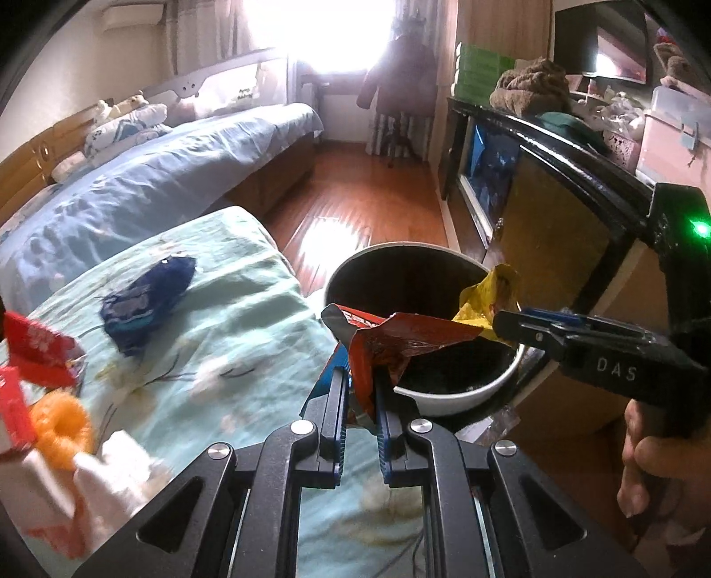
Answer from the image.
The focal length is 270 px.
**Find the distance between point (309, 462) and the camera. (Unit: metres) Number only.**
0.07

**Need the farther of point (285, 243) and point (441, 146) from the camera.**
point (441, 146)

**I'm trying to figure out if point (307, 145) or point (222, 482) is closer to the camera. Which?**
point (222, 482)

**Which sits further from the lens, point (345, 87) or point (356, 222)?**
point (345, 87)

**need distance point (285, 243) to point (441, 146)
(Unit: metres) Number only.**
1.24

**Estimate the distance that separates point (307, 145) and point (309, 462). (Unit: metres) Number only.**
1.74

